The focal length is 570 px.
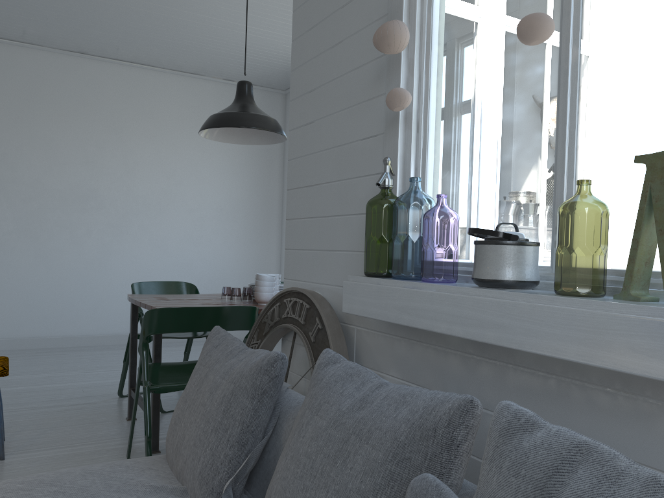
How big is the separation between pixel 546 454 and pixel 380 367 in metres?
1.22

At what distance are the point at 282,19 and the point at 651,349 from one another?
5.62 meters

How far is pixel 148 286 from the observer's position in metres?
4.98

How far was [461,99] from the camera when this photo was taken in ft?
6.17

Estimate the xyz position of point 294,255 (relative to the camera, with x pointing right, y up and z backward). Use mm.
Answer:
(-184, 18, -2793)

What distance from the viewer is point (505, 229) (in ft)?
5.58

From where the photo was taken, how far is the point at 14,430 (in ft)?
13.0

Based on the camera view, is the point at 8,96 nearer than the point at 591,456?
No

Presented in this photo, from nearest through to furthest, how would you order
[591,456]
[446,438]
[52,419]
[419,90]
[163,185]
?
1. [591,456]
2. [446,438]
3. [419,90]
4. [52,419]
5. [163,185]

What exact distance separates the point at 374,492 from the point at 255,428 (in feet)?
2.00

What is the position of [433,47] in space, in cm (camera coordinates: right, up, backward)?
(36, 74, -201)

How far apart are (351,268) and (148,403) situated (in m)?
1.42

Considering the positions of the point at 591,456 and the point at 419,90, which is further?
the point at 419,90

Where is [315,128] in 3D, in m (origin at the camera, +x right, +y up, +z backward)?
(-0.08, 0.60, -2.63)

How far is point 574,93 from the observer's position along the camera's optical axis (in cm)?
150

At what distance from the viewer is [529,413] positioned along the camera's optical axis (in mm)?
1015

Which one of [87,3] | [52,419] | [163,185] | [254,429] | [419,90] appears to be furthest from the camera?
[163,185]

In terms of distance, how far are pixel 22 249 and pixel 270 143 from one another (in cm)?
412

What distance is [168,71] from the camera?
7.70m

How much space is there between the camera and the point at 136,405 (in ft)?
10.7

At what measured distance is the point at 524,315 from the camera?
1.33 m

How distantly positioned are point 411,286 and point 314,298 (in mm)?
777

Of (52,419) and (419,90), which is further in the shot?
(52,419)
